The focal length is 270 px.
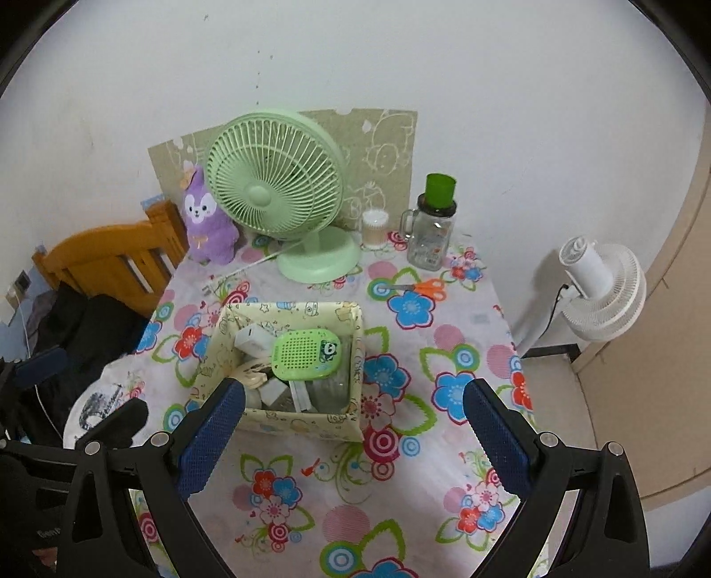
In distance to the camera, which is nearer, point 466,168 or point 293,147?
point 293,147

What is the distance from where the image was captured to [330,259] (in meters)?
0.529

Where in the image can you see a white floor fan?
(600,289)

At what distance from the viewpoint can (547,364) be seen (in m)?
1.146

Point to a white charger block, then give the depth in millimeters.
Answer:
(253,340), 351 millimeters

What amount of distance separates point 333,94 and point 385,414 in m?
0.542

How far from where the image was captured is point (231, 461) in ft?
0.998

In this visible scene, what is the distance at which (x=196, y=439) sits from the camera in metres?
0.067

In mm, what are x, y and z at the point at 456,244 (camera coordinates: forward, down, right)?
(589, -138, 236)

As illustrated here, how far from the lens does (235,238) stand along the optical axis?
0.545 metres

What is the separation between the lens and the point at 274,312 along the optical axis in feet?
1.187

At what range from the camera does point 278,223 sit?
1.229 ft

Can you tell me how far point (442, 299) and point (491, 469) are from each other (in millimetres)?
305

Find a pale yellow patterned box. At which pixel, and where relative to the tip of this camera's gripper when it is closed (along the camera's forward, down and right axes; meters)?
(307, 426), offset (0.137, 0.092, -0.050)

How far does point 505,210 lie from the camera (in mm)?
569

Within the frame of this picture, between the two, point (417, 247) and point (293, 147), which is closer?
point (293, 147)

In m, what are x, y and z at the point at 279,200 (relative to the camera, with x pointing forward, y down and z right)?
(0.337, -0.138, -0.099)

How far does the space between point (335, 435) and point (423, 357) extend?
0.619 feet

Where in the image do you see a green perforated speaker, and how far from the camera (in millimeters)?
(309, 355), 336 millimeters

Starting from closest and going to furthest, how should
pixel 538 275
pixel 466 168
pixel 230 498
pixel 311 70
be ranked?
pixel 230 498 → pixel 311 70 → pixel 466 168 → pixel 538 275

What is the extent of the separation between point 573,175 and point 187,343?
93.9cm
